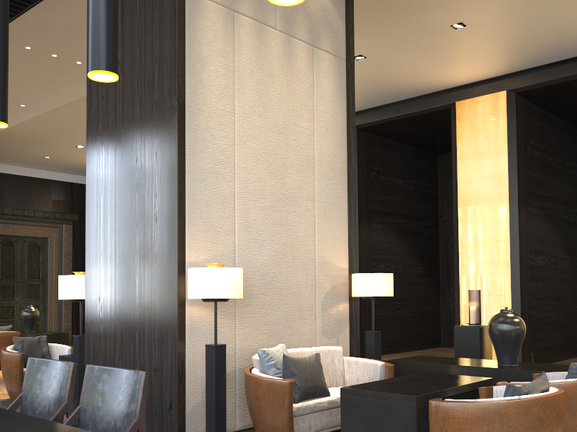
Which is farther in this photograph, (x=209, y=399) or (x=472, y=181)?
(x=472, y=181)

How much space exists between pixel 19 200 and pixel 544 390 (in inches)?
590

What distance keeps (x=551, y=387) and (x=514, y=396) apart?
372 mm

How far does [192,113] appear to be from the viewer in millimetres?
4721

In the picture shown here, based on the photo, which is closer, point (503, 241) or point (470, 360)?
point (470, 360)

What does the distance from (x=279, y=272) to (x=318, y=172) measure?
1.05 meters

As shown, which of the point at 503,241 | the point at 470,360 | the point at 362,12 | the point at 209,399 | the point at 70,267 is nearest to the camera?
the point at 209,399

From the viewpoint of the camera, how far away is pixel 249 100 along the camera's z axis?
16.9ft

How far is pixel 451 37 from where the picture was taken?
8151mm

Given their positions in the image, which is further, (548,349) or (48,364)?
(548,349)

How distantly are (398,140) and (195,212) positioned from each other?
27.3ft

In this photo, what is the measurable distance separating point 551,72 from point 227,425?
7.12m

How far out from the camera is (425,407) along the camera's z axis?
15.4 feet

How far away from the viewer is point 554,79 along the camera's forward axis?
905cm

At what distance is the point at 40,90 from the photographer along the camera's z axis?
31.3 ft

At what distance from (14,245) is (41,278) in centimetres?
106

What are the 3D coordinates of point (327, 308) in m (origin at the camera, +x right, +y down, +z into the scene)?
(0.35, 0.84, 5.65)

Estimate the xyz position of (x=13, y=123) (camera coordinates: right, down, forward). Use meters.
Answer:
(-4.82, -1.60, 11.32)

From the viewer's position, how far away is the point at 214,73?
4925 mm

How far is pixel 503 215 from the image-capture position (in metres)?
9.36

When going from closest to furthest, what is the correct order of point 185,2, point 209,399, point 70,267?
point 209,399
point 185,2
point 70,267

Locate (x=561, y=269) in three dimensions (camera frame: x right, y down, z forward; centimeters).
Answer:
(457, 90, 1040)

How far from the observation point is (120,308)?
16.1 feet
